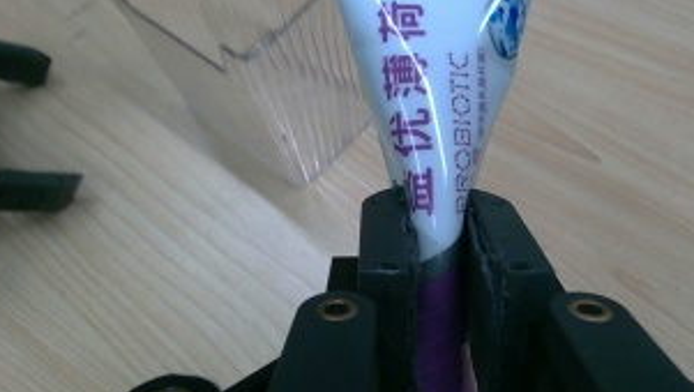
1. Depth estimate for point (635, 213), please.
24.6 cm
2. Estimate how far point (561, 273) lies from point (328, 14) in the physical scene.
16.0 cm
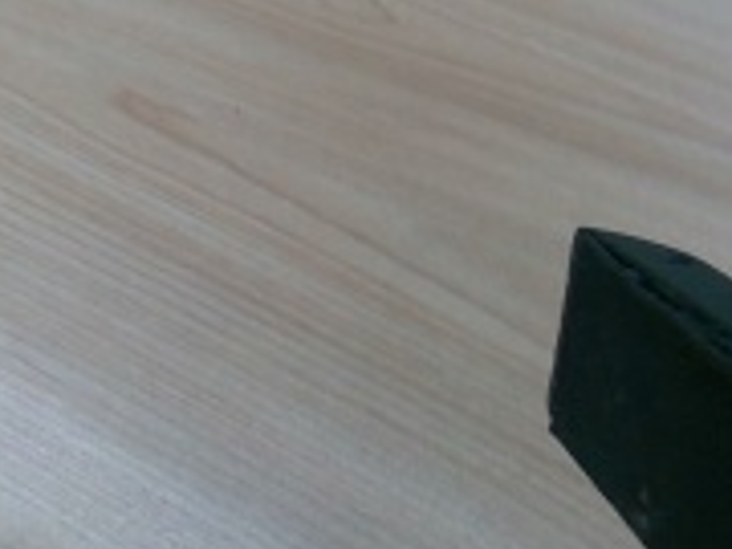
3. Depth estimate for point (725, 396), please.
8.0 cm
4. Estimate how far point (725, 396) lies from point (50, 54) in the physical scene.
17.9 cm
